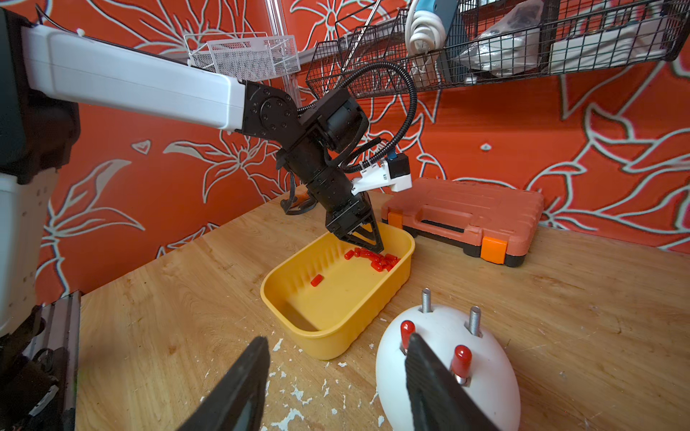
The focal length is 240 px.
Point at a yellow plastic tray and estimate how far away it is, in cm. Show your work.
Pixel: (324, 315)
Edges: (308, 244), (378, 313)
Span in the image = sqrt((378 - 308)**2 + (313 - 244)**2) = 98 px
Actual span ~ 17.0 cm
Distance from the camera = focal length * actual span / span in the image = 240 * 17.0 / 98 = 41.6 cm
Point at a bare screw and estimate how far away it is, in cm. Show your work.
Pixel: (475, 311)
Edges: (473, 335), (475, 306)
Span in the image = sqrt((475 - 473)**2 + (335 - 306)**2) = 29 px
Actual span ~ 2.5 cm
Distance from the camera = focal length * actual span / span in the image = 240 * 2.5 / 29 = 20.7 cm
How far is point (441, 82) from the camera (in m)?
0.415
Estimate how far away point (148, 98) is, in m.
0.267
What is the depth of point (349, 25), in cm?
63.6
